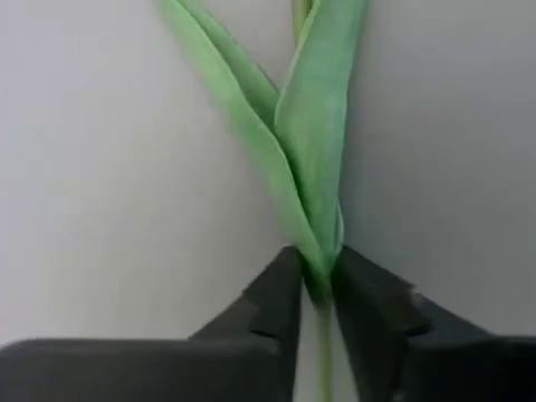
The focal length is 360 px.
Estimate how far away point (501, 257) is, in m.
0.094
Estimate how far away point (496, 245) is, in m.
0.094
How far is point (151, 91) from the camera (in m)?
0.097
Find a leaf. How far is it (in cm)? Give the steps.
Pixel: (310, 115)
Opposite edges: (275, 127), (344, 134)
Size in the image = √((344 − 275)² + (134 − 127)²) = 69 px
True size ≈ 1.7 cm
Depth = focal length × true size / size in the image = 360 × 1.7 / 69 = 8.9 cm
